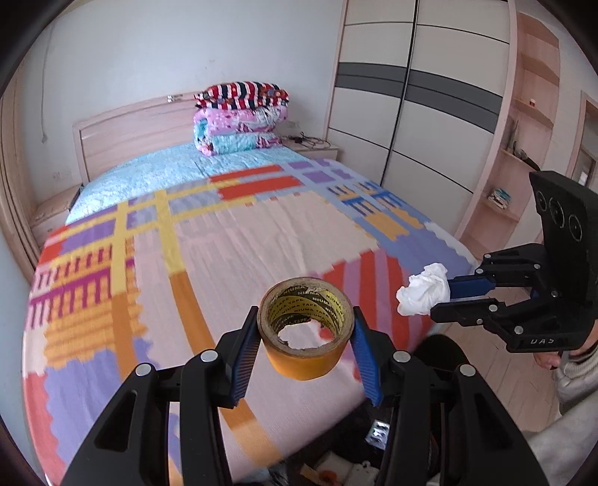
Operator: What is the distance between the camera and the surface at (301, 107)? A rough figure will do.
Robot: 192 centimeters.
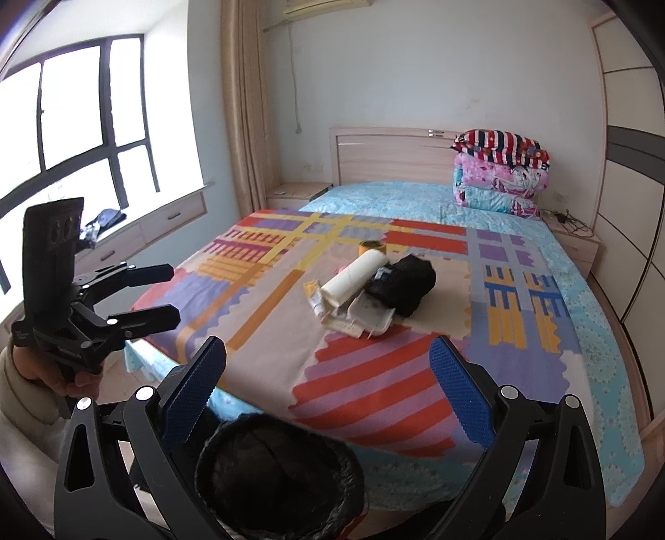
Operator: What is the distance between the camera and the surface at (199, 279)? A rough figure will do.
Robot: 46 centimeters.
